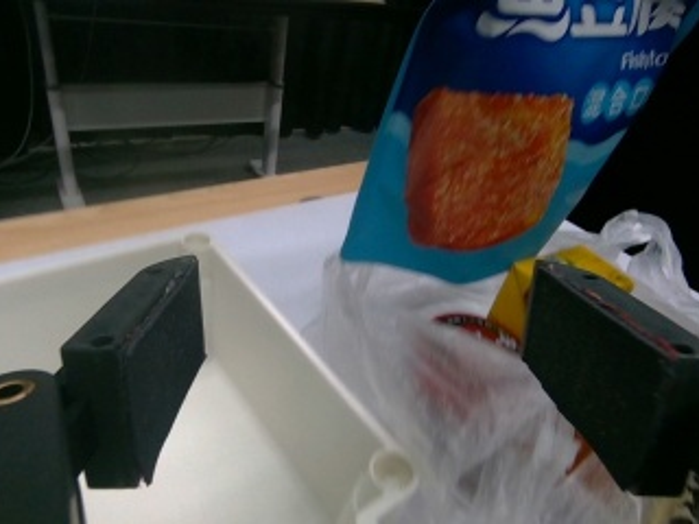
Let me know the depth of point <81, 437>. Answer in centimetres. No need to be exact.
7 centimetres

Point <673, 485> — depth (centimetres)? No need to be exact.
7 centimetres

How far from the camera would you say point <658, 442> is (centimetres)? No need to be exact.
7 centimetres

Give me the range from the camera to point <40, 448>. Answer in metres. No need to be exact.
0.05 metres

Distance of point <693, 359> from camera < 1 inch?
no

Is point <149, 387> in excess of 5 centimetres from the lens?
yes

